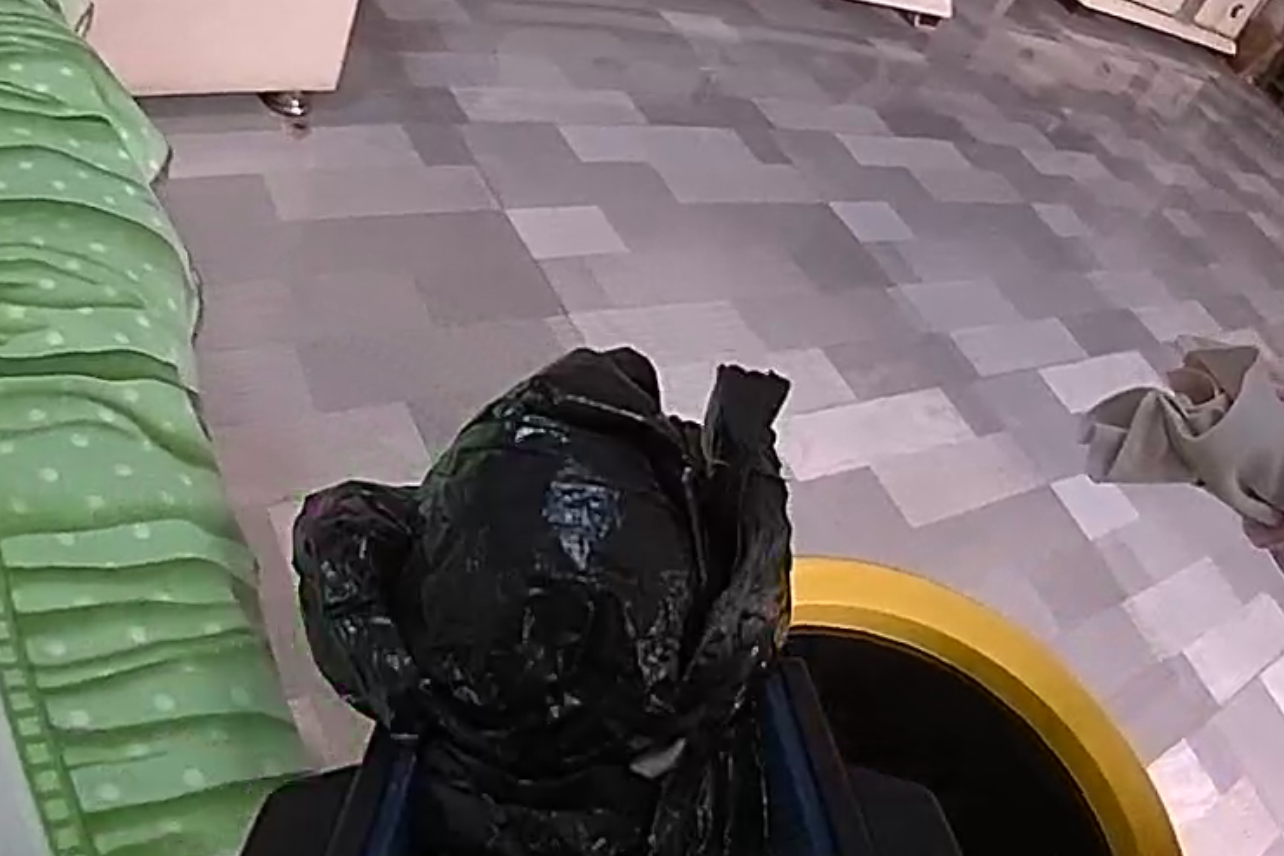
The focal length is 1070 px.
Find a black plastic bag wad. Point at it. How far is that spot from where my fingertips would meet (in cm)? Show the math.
Where the fingertips would meet: pixel (602, 699), depth ≈ 13.1 cm
Black plastic bag wad: pixel (575, 613), depth ≈ 10.0 cm
Ahead = object depth − fingertip depth = 10.0 − 13.1 = -3.1 cm
Right of the fingertips ≈ -0.3 cm
Down from the fingertips ≈ -1.7 cm
Distance = √(ahead² + right² + down²) = √((-3.1)² + (-0.3)² + (-1.7)²) = 3.5 cm
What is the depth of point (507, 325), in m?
1.257
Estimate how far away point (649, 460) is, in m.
0.110
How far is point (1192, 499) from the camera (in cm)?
154.4
